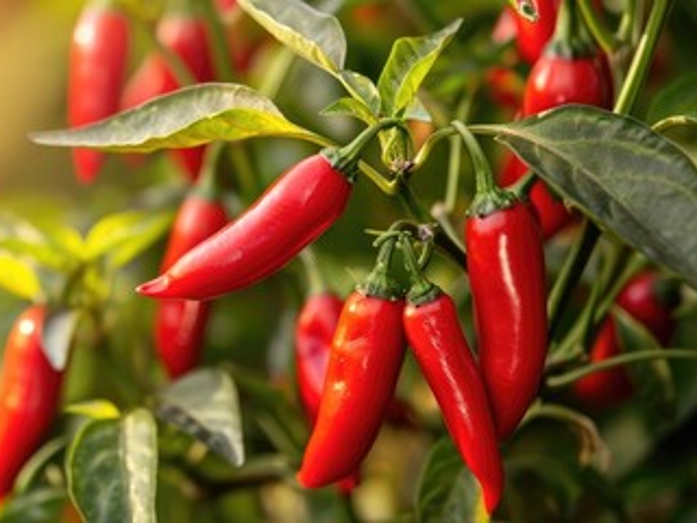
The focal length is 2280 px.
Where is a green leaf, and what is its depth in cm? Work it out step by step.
Pixel: (184, 123)
Edge pixels: (29, 136), (325, 138)
Size in pixels = sqrt((325 - 29)**2 + (138 - 136)**2) = 296 px
Real size ~ 7.4 cm
Distance from the camera = focal length * real size / size in pixels = 2280 * 7.4 / 296 = 57.0 cm
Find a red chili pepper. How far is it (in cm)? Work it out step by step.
Pixel: (508, 299)
Edge pixels: (486, 173), (515, 428)
Size in pixels = sqrt((515 - 486)**2 + (428 - 173)**2) = 257 px
Real size ~ 6.2 cm
Distance from the camera = focal length * real size / size in pixels = 2280 * 6.2 / 257 = 55.0 cm
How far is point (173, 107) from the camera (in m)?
0.574
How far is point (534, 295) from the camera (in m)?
0.547
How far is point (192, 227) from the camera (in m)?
0.664
